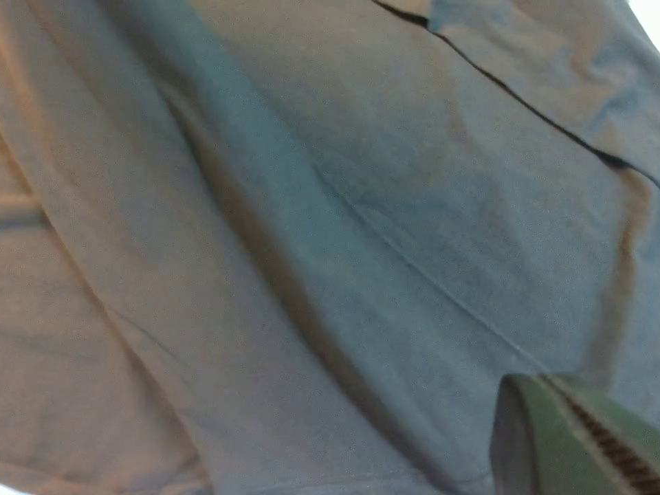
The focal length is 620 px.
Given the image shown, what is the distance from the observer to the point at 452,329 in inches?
14.77

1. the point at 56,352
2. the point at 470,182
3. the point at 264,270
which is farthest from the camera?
the point at 470,182

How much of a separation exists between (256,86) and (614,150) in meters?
0.246

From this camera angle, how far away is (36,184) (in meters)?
0.349

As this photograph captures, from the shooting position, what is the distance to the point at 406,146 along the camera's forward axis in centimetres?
40.4

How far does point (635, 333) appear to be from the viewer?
39.9cm

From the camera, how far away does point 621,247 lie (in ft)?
1.360

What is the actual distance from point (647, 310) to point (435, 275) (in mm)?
142

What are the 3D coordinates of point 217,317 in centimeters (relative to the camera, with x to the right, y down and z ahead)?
(-6.3, 3.9, 34.8)

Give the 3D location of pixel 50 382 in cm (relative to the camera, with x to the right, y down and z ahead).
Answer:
(-14.5, 7.0, 32.1)

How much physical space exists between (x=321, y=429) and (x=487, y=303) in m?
0.128

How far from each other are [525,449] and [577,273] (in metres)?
0.340

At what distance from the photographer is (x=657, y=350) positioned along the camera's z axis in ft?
1.307

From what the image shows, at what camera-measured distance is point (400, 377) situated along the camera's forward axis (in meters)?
0.360

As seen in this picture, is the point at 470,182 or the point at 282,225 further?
the point at 470,182

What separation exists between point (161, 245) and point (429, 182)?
17.1 cm

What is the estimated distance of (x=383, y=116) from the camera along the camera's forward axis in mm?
407

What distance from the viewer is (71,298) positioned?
33.6 cm

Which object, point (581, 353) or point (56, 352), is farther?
point (581, 353)

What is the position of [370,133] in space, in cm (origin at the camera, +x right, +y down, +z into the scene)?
(2.6, -7.3, 40.1)

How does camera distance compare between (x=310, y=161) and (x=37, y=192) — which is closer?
(x=37, y=192)

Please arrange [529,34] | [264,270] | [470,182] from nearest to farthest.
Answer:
[264,270] → [470,182] → [529,34]
